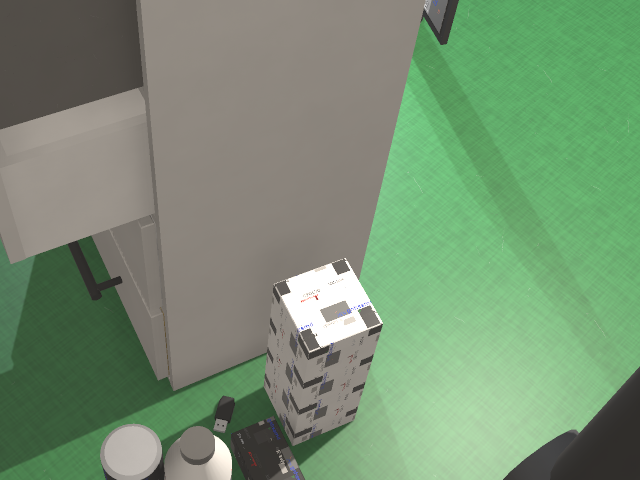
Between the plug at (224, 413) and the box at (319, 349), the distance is 21.7 cm.
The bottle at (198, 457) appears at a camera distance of 80.3 cm.
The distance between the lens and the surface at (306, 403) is 90.5 cm.
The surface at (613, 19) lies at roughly 139.5 cm from the camera.
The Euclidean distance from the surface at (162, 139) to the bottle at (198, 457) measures 28.5 cm.
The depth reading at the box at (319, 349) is 81.6 cm.
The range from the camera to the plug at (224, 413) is 99.0 cm.
